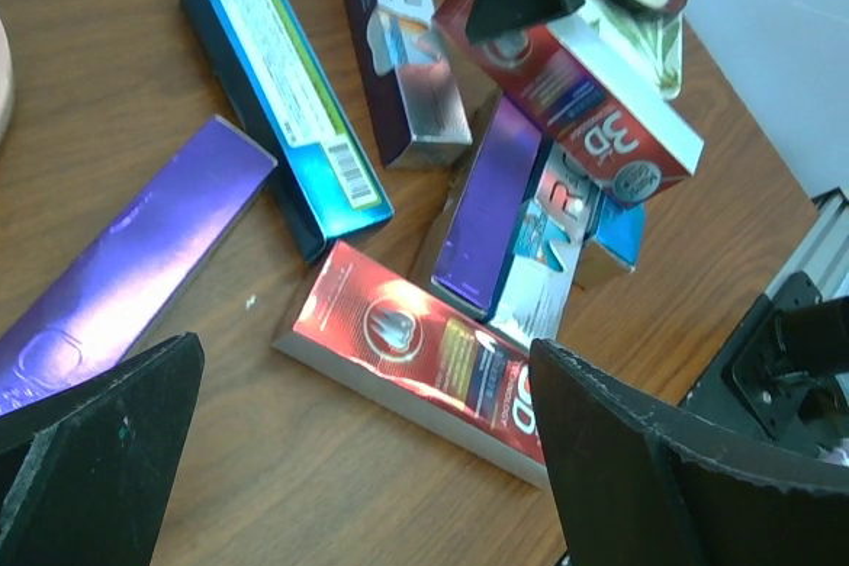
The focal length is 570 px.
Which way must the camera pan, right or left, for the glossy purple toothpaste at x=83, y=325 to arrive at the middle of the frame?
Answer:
Left
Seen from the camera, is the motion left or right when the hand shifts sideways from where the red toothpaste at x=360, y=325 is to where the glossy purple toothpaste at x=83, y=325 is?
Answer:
Left
